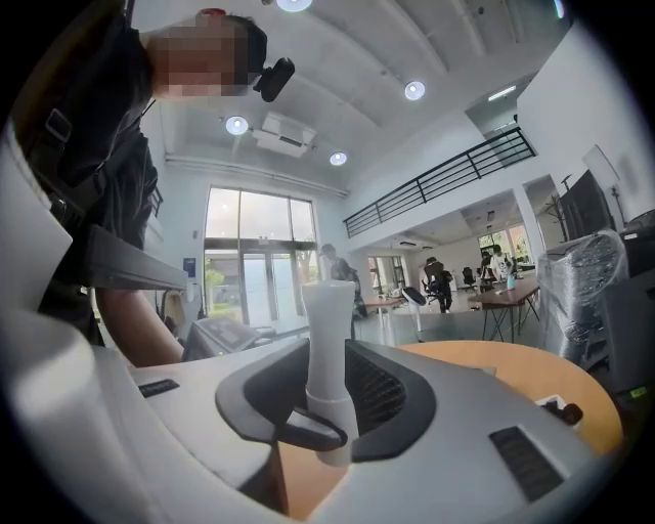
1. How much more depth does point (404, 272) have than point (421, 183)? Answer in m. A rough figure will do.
4.4 m
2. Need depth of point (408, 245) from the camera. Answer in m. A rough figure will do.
6.5 m
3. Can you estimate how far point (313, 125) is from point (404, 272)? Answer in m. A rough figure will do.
8.3 m
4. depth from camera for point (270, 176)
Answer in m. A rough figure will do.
4.9 m
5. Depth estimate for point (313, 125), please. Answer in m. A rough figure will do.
4.1 m
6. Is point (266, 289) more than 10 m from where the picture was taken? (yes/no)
No
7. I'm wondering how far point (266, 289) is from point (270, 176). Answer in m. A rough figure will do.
3.9 m
